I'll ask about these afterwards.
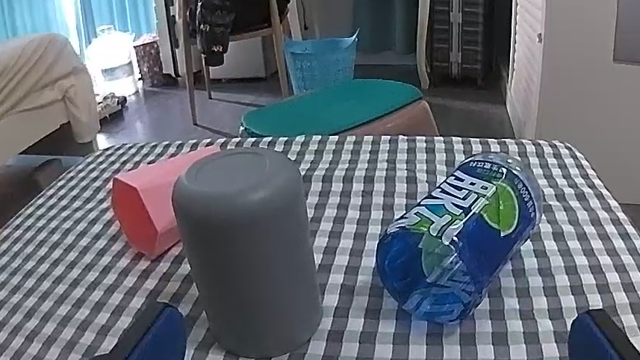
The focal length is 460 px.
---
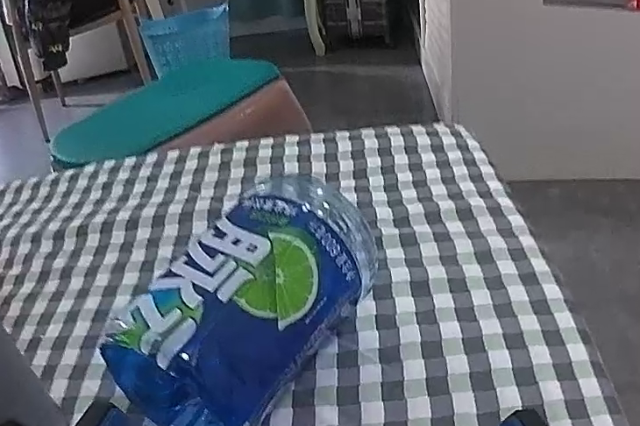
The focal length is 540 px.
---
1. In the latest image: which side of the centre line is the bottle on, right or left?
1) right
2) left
2
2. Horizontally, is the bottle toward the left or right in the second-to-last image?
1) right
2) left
1
